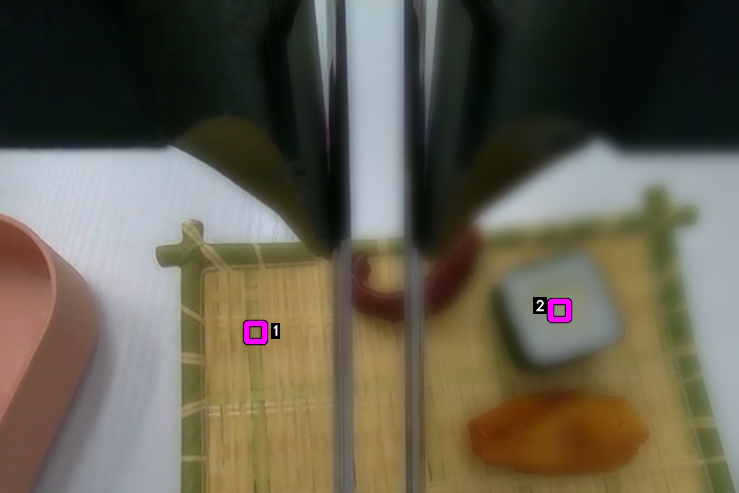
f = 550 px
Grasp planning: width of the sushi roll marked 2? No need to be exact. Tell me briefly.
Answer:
roughly 4cm
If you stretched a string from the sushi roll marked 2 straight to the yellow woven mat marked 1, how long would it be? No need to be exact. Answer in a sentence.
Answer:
My estimate is 12cm.
